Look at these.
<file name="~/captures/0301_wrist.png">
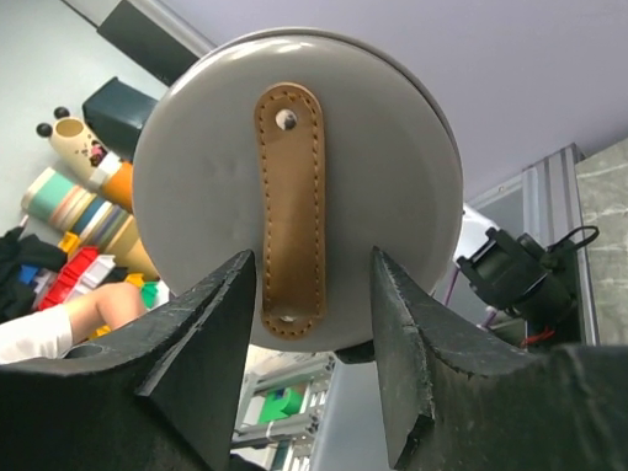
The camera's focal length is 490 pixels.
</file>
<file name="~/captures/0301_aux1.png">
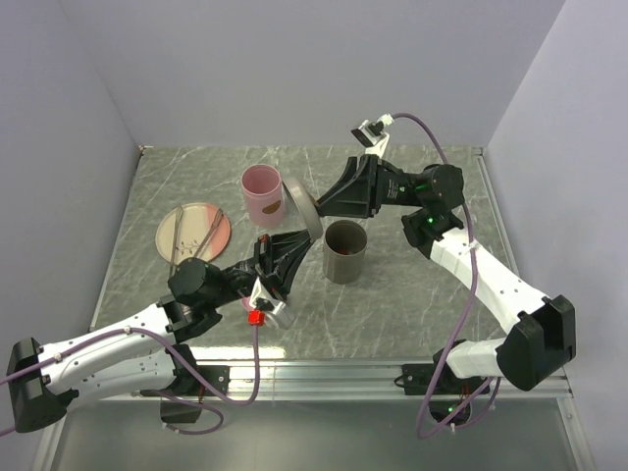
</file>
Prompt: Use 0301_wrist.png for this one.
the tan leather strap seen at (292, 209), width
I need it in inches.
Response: 0.7 inches

